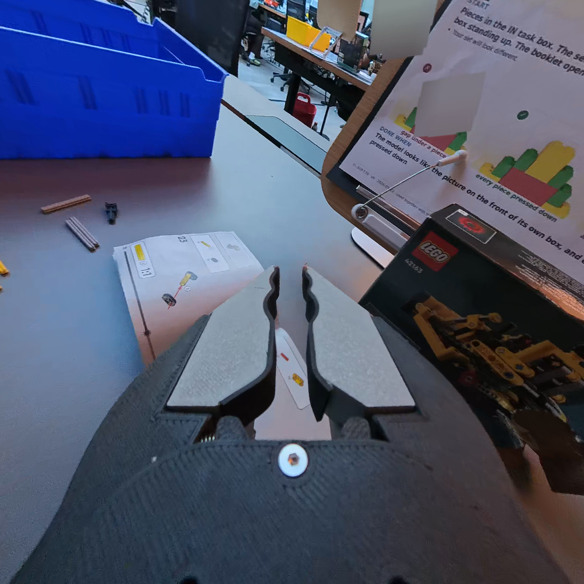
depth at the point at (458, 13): 20.0 cm.
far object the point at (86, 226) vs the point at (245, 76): The point at (245, 76).
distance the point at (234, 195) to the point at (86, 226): 16.3 cm.
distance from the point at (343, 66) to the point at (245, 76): 311.2 cm.
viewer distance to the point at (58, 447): 12.6 cm.
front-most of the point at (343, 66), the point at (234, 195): The point at (234, 195).
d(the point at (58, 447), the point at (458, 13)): 40.7 cm.
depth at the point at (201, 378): 7.1 cm.
